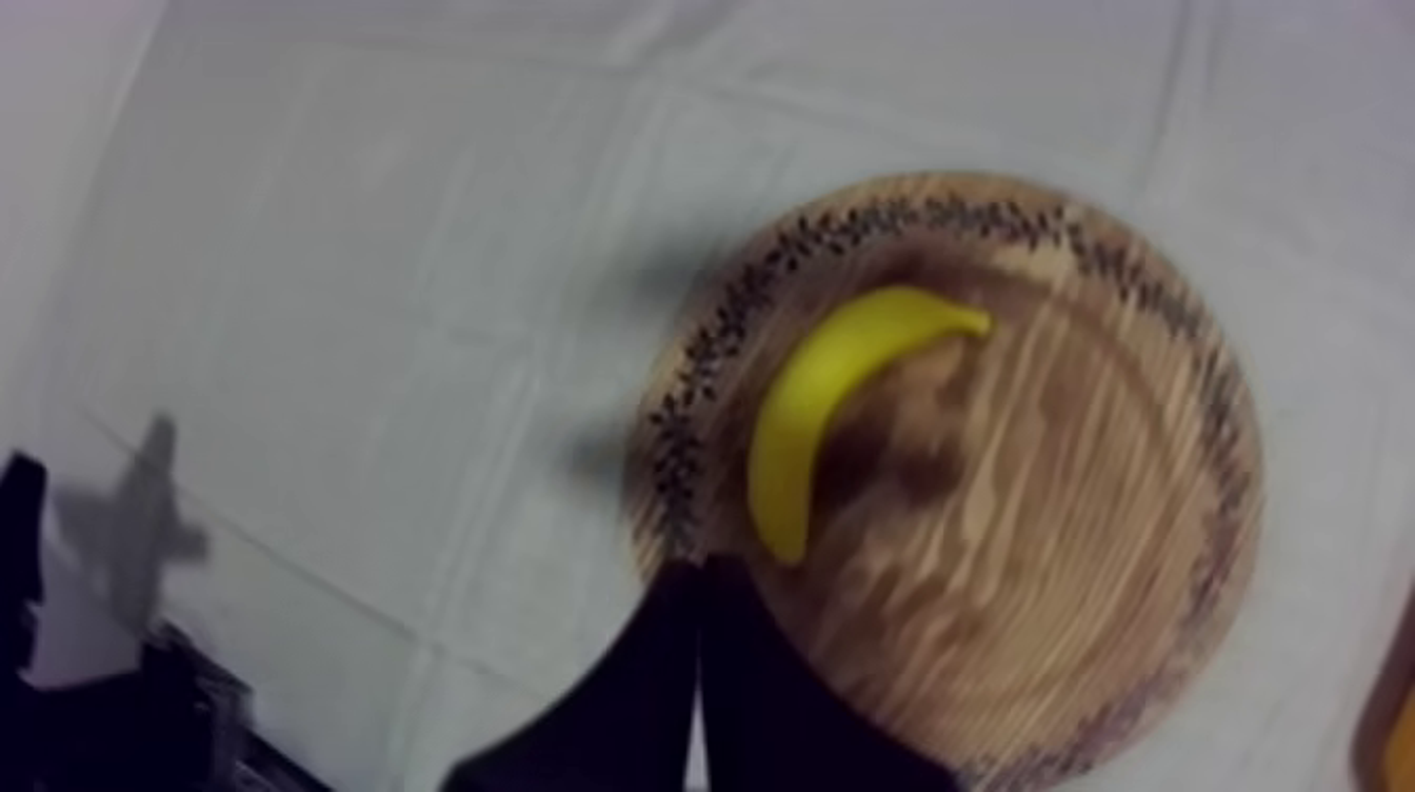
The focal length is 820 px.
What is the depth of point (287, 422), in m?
0.452
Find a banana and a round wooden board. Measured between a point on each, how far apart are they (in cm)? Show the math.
Banana: pixel (891, 321), depth ≈ 35.7 cm
Round wooden board: pixel (1005, 603), depth ≈ 36.3 cm
Gap across the image ≈ 14.3 cm
Depth gap = 36.3 - 35.7 = 0.6 cm
Total distance = √(gap across the image² + depth gap²) = √(14.3² + 0.6²) = 14.3 cm
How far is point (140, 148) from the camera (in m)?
0.506
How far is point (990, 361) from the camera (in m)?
0.374
